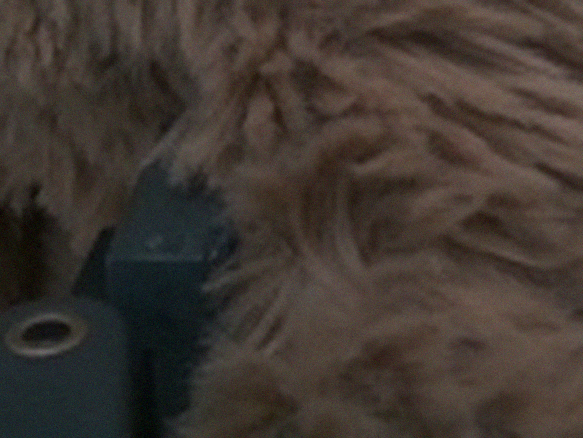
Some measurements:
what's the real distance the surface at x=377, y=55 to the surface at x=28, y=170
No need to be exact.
approx. 0.04 metres
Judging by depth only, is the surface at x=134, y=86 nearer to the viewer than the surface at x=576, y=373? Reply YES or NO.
NO
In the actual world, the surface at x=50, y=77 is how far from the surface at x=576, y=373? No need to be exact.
approx. 0.05 metres
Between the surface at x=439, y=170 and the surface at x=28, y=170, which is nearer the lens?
the surface at x=439, y=170
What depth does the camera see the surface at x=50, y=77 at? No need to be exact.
approx. 0.09 metres
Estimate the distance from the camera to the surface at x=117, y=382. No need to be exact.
approx. 0.07 metres
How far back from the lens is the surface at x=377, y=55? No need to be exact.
approx. 0.08 metres
